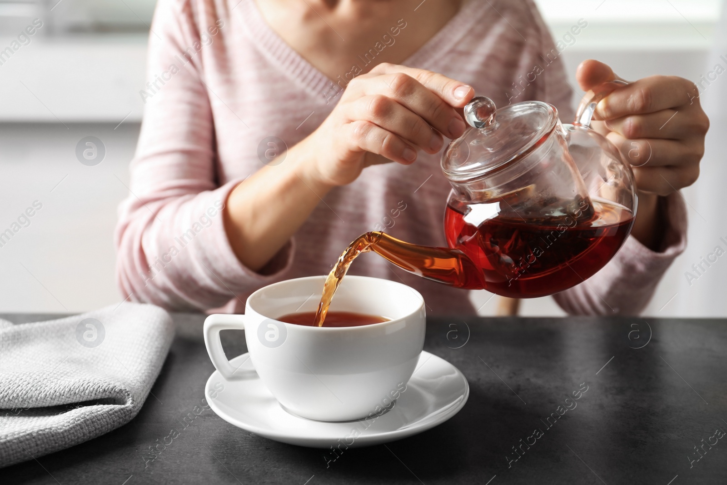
Depth reading at the teapot lid? Measure in inches. 20.6 inches
Depth reading at the glass teapot? Measure in inches. 20.5 inches
Depth reading at the white porcelain cup? Measure in inches. 19.5 inches
Depth reading at the white saucer? Measure in inches. 20.0 inches
Let me know the length of the white saucer. Measure in inches. 5.9 inches
